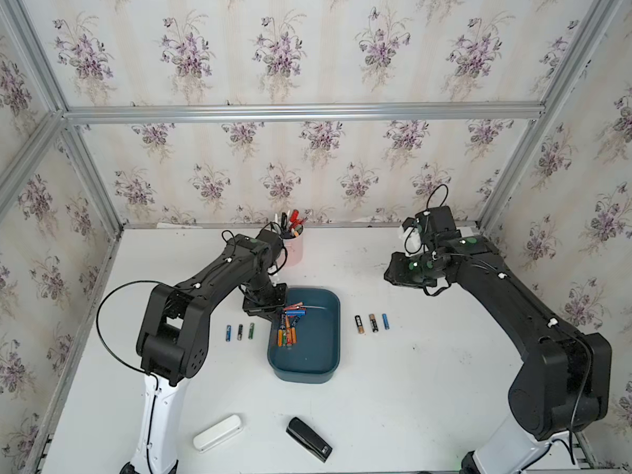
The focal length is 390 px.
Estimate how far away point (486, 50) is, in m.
0.890
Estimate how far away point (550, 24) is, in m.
0.839
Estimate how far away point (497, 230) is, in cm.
121.5
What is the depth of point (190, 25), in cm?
83.8
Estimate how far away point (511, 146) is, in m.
1.061
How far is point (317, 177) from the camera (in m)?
1.144
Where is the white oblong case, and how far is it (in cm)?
(205, 439), 79.3 cm
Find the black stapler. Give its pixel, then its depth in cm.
(314, 445), 78.6 cm
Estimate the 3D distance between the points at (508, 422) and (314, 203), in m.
0.808
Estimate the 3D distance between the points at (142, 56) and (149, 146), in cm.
23.5
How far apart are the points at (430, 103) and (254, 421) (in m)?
0.876
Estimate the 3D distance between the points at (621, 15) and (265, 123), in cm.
77.8
